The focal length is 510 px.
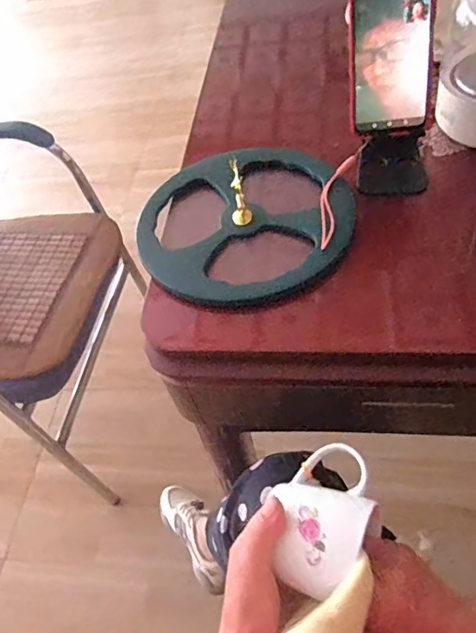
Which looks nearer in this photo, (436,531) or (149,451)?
(436,531)

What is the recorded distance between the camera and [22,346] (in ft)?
3.029

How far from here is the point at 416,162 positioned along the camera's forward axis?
603 mm

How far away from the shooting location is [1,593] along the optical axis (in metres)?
1.104

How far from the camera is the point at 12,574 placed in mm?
1129

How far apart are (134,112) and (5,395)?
5.706 ft

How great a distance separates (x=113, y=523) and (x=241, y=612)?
35.47 inches

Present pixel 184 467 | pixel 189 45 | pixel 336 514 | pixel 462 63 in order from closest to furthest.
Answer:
1. pixel 336 514
2. pixel 462 63
3. pixel 184 467
4. pixel 189 45

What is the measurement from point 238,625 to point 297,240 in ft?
1.192

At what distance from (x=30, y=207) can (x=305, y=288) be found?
3.511 feet

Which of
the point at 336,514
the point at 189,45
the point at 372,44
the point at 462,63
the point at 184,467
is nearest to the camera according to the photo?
the point at 336,514

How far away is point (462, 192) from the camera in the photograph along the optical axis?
0.601 m

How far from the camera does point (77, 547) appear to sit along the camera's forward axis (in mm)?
1151

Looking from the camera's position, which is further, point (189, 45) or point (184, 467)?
point (189, 45)

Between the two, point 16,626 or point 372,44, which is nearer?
point 372,44

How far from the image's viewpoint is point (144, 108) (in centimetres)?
224.8

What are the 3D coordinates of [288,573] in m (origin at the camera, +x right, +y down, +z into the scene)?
(0.036, 0.186, 0.369)

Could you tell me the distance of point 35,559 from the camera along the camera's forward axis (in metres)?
1.146

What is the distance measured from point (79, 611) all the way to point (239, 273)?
3.020 feet

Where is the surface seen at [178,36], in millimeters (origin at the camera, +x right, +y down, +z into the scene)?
(-282, -1320, 2443)

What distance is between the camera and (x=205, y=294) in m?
0.524

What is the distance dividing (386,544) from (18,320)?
0.793 m

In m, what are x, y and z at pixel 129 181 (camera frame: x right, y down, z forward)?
(-0.410, -0.509, 1.933)
